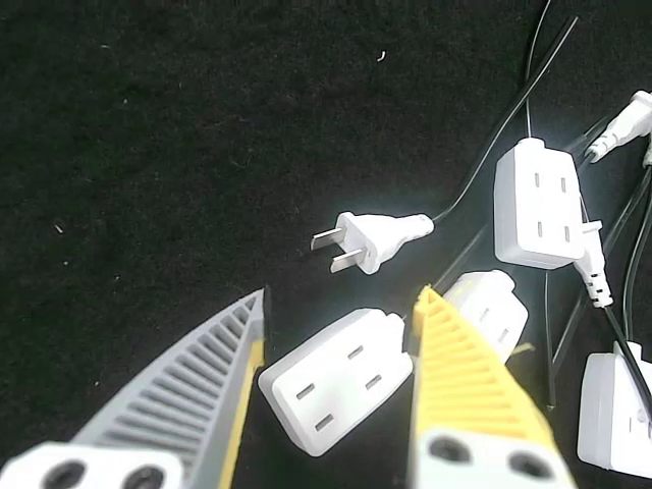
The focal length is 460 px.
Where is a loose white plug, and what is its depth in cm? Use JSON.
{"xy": [372, 237], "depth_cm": 15.9}
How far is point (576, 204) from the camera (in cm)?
18.0
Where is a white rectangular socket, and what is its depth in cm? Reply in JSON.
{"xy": [336, 391], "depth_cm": 14.6}
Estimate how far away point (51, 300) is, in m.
0.14
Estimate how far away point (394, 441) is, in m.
0.17
